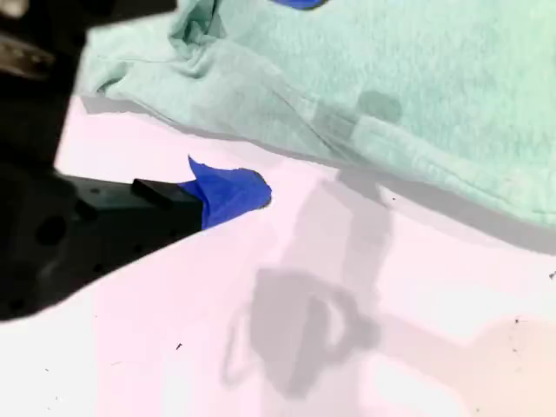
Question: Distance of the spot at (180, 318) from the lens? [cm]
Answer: 19.2 centimetres

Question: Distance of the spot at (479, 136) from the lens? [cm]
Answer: 12.8 centimetres

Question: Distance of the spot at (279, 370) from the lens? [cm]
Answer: 16.7 centimetres

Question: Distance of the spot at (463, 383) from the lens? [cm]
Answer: 13.7 centimetres

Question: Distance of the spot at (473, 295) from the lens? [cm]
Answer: 13.7 centimetres

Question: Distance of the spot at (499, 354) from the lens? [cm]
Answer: 13.2 centimetres

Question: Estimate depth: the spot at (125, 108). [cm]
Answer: 21.6 centimetres

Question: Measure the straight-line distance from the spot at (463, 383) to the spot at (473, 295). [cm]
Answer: 3.6 centimetres

